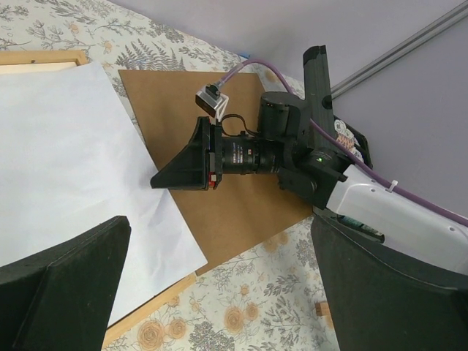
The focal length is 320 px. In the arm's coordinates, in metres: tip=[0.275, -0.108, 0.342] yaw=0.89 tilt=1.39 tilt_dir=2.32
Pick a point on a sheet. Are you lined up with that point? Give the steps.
Sheet: pixel (34, 164)
Where the gripper would land if lowered straight down: (64, 290)
Error right in the image: about -0.071 m
Error up in the image: about 0.153 m
Image right, in the arm's axes = (cos(yaw), sin(yaw)) = (cos(0.89), sin(0.89)) = (0.629, 0.777)
Image up, in the arm's axes = (-sin(yaw), cos(yaw)) = (-0.777, 0.629)
Move = error right * image right + error up * image up = -0.071 * (0.629, 0.777) + 0.153 * (-0.777, 0.629) = (-0.164, 0.041) m
Goal = tip + move = (0.275, -0.108) + (-0.164, 0.041) = (0.111, -0.067) m
Distance to move = sqrt((-0.164)^2 + 0.041^2) = 0.169 m
Lined up (within 0.02 m)? 0.169 >= 0.02, so no
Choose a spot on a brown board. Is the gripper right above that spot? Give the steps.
Brown board: pixel (235, 215)
Where the gripper would land if lowered straight down: (64, 290)
Error right in the image: about 0.266 m
Error up in the image: about 0.156 m
Image right, in the arm's axes = (cos(yaw), sin(yaw)) = (cos(0.89), sin(0.89)) = (0.629, 0.777)
Image up, in the arm's axes = (-sin(yaw), cos(yaw)) = (-0.777, 0.629)
Move = error right * image right + error up * image up = 0.266 * (0.629, 0.777) + 0.156 * (-0.777, 0.629) = (0.046, 0.305) m
Goal = tip + move = (0.275, -0.108) + (0.046, 0.305) = (0.321, 0.197) m
Distance to move = sqrt(0.046^2 + 0.305^2) = 0.308 m
Lined up (within 0.02 m)? 0.308 >= 0.02, so no
